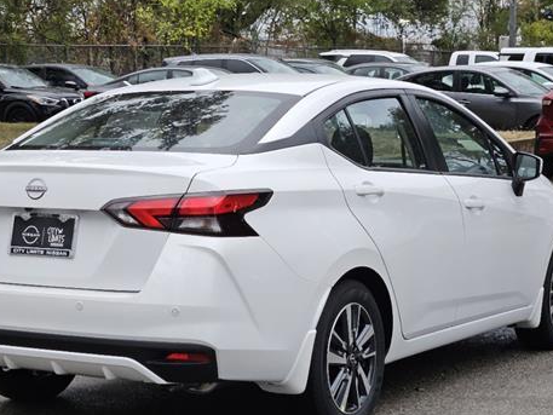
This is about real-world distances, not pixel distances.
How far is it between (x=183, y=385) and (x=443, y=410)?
5.40ft

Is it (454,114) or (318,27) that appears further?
(318,27)

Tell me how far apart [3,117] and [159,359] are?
23684 millimetres

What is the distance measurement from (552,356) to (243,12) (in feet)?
137

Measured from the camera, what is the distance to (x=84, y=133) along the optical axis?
19.6 ft

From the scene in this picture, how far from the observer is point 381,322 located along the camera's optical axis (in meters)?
5.88

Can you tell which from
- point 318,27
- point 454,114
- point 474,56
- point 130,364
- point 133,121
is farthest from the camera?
point 318,27

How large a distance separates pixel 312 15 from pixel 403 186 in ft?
167

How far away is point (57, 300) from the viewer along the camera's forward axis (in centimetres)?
507

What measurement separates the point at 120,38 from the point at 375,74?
50.5 ft

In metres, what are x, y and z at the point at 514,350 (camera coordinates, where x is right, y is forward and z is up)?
(1.42, 7.72, -0.85)

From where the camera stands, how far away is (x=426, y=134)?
662 cm

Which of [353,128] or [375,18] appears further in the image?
[375,18]

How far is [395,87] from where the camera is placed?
6.59 meters

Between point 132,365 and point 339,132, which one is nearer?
point 132,365

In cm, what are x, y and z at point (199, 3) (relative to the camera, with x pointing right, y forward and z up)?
(-242, 4028, 638)

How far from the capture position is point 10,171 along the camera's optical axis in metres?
5.35

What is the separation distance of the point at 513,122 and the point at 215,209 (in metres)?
18.7

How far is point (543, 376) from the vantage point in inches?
274

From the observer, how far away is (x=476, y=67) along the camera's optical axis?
24.1m

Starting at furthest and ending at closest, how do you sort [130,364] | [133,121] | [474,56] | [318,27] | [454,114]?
[318,27] → [474,56] → [454,114] → [133,121] → [130,364]

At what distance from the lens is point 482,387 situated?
264 inches

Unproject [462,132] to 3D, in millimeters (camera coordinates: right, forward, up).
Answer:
(1015, 7066, 409)
